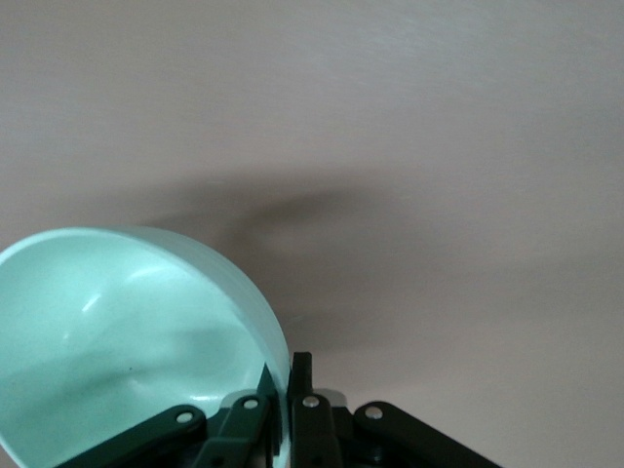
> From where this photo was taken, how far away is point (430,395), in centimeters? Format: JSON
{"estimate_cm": 23.2}
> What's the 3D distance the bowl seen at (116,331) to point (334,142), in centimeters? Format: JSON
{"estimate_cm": 13.9}
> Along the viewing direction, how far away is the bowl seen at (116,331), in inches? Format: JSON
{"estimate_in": 6.9}
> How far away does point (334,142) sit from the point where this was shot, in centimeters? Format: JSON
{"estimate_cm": 19.2}
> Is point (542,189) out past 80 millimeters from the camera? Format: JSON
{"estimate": true}
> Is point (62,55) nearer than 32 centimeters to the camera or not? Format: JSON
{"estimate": true}
